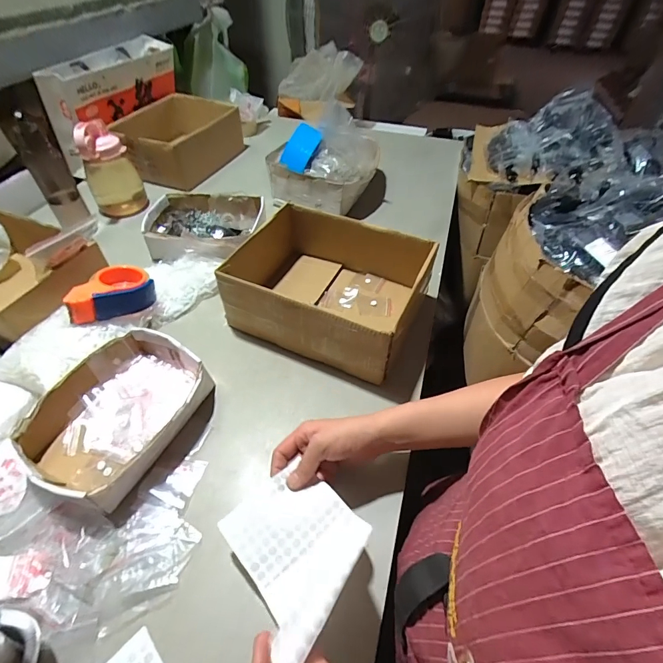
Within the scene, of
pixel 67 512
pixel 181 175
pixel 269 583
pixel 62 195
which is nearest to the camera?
pixel 269 583

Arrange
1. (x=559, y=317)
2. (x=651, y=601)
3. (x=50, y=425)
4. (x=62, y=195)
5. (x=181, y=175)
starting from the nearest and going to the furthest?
(x=651, y=601), (x=50, y=425), (x=559, y=317), (x=62, y=195), (x=181, y=175)

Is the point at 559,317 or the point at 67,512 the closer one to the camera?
the point at 67,512

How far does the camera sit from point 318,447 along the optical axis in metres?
0.439

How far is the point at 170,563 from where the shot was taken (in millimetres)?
439

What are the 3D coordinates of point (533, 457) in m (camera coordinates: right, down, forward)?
(0.114, 0.071, 0.211)

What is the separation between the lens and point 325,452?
17.37 inches

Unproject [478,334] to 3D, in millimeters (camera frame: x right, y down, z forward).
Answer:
(319, 7, 817)

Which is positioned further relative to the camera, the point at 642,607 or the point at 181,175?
the point at 181,175

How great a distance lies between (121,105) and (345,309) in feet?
2.966

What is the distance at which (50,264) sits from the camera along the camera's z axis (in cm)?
64.6

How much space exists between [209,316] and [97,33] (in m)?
0.969

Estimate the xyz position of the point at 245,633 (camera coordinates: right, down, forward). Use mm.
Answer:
(-93, 325, 404)

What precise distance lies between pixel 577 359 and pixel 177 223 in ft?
2.684

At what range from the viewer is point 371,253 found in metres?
0.717

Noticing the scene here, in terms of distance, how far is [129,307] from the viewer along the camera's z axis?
0.668m

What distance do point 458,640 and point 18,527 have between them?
497 mm

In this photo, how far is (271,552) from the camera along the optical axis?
40.9 cm

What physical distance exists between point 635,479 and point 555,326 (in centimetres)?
55.5

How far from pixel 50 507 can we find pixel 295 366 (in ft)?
1.206

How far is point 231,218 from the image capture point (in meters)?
0.894

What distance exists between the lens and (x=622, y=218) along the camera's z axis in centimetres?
71.1

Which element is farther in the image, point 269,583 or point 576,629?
point 269,583
